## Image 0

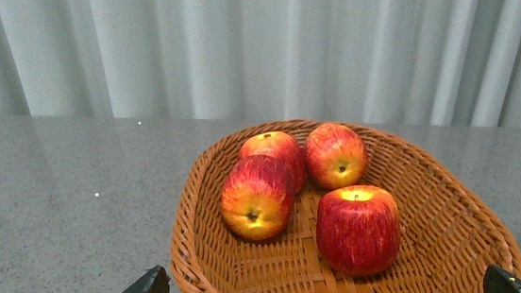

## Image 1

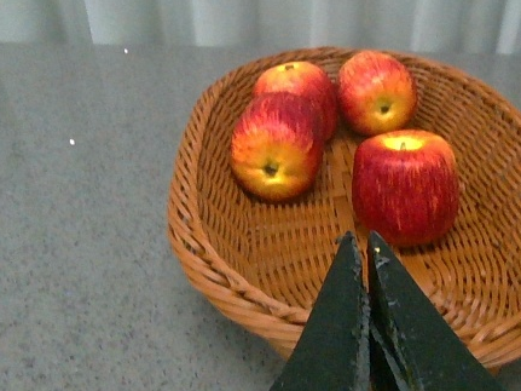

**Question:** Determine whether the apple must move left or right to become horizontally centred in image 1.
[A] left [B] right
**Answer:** A

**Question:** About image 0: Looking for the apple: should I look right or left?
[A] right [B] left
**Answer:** A

